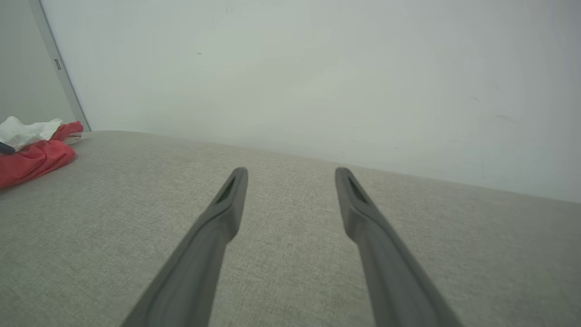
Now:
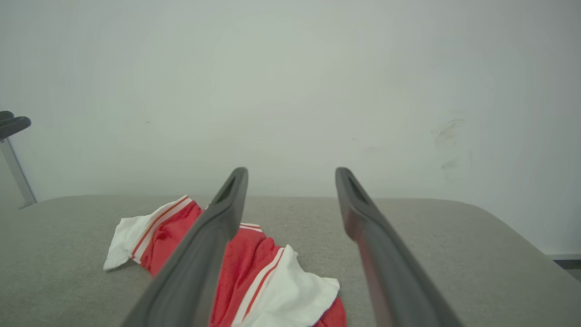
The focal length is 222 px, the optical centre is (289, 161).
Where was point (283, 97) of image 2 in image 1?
[377, 23]
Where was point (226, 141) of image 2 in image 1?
[288, 85]
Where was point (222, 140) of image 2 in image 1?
[283, 83]
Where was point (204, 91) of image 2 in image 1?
[267, 11]
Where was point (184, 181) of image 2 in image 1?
[232, 130]
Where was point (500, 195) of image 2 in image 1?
out of view
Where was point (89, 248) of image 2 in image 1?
[107, 195]
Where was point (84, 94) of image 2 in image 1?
[132, 15]
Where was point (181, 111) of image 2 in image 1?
[237, 40]
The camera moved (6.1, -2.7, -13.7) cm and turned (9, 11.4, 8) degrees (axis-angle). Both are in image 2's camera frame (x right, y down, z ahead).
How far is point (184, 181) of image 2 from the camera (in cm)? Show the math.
Same point in image 1: (232, 130)
Lens distortion: small
Corrected for the turn = (232, 130) rotated by (-9, -11.4, -8) degrees = (181, 176)
Parallax in y = 176 - 181 = -5 px, too small to triangulate
Estimated depth: about 70.2 cm
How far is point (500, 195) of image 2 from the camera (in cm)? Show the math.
Same point in image 1: out of view, so can't triangulate
Estimated depth: about 60.3 cm
